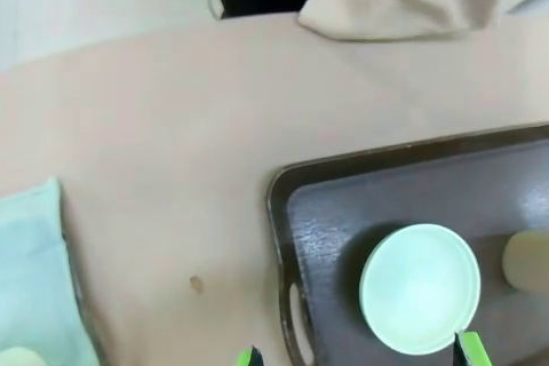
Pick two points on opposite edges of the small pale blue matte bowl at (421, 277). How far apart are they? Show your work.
Physical size ≈ 12.1 cm
Edge pixels: (375, 333), (466, 242)
Size in the image = √((466 − 375)² + (333 − 242)²) = 129 px
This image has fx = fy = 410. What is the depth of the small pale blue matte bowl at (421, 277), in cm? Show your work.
Distance = focal length × physical size / size in the image = 410 × 12.1 / 129 = 38.5 cm
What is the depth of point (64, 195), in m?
0.308
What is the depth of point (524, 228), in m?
0.446
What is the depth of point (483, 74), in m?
0.484
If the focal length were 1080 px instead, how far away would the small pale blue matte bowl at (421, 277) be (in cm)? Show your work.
Distance = focal length × physical size / size in the image = 1080 × 12.1 / 129 = 101.3 cm
